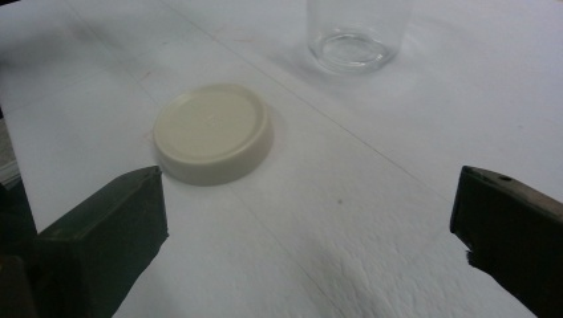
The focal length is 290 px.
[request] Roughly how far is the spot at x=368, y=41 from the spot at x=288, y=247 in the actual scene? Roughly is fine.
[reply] Close to 22 cm.
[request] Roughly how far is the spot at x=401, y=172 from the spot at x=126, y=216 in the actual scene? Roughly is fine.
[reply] Close to 17 cm.
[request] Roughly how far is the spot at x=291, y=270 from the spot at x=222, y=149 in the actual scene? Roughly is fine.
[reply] Close to 9 cm.
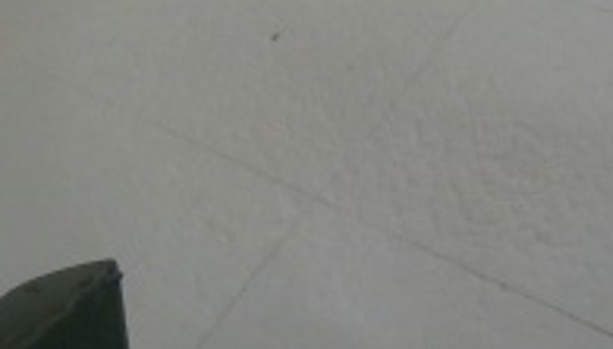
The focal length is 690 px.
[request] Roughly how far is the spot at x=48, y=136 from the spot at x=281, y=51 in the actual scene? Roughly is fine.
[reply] Close to 8 cm.
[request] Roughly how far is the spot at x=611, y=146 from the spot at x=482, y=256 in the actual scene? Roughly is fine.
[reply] Close to 5 cm.
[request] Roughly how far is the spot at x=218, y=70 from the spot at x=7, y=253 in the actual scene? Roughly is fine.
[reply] Close to 8 cm.
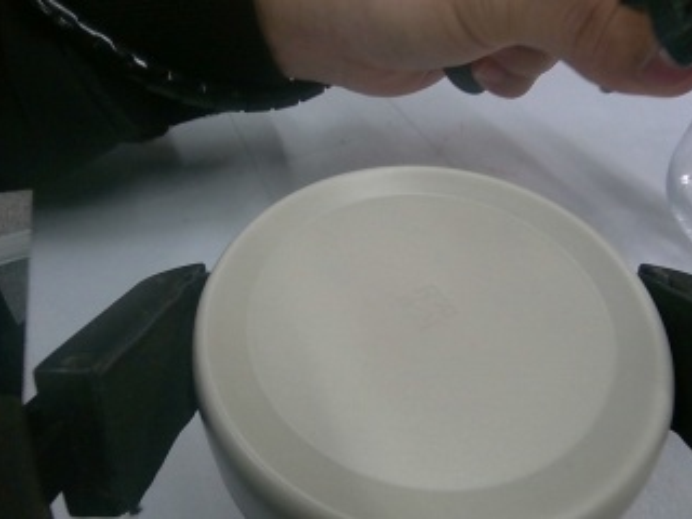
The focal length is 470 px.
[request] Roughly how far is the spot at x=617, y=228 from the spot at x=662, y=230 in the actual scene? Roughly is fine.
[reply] Close to 2 cm.
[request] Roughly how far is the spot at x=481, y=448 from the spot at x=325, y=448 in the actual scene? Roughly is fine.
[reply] Close to 2 cm.
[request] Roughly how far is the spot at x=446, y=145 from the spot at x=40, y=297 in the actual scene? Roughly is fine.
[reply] Close to 20 cm.
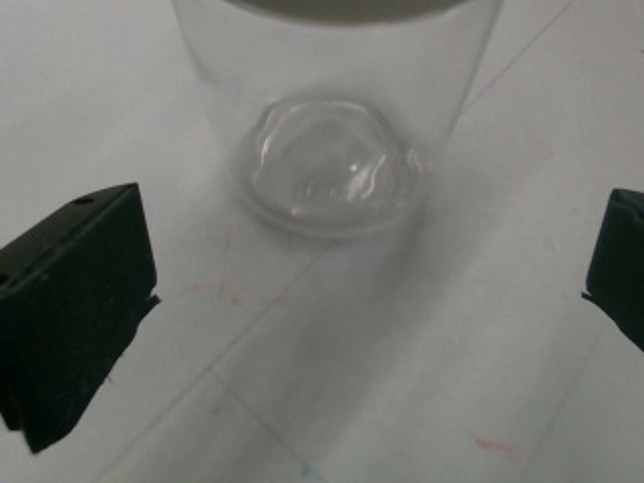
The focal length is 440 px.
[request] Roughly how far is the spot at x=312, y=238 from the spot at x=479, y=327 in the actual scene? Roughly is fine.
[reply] Close to 7 cm.
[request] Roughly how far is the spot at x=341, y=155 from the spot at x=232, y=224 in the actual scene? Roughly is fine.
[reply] Close to 5 cm.
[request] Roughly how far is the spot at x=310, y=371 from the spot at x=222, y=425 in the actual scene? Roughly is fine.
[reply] Close to 3 cm.
